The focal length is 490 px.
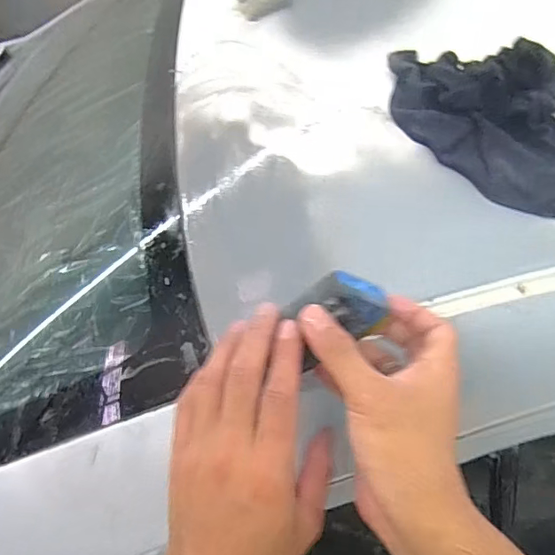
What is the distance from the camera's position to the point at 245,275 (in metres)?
0.480

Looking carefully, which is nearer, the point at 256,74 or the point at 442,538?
the point at 442,538

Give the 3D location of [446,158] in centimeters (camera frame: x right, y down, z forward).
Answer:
(15.6, -11.0, 45.6)

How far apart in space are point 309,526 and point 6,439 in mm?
396

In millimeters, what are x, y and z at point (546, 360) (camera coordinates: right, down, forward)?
(214, 66, 388)

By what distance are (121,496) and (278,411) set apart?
0.276m

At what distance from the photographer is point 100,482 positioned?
1.553 feet

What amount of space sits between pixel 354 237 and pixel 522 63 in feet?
0.684

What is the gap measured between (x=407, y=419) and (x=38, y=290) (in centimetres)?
50.6

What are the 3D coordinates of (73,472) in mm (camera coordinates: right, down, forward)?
(-201, 192, 484)

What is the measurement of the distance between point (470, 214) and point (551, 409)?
174mm

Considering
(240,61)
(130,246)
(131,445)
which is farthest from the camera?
(240,61)

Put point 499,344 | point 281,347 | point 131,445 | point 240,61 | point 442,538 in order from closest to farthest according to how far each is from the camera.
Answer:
point 442,538 → point 281,347 → point 499,344 → point 131,445 → point 240,61

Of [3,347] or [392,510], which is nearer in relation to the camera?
[392,510]

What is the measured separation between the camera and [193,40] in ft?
2.309

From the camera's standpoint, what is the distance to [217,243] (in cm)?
50.5

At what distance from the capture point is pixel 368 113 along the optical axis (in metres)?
0.511

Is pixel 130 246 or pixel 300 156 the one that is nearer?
pixel 300 156

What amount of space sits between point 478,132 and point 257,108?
0.247 metres

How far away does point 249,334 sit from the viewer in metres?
0.308

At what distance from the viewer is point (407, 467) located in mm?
248

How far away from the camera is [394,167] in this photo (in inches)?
18.47

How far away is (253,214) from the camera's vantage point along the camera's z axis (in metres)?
0.503
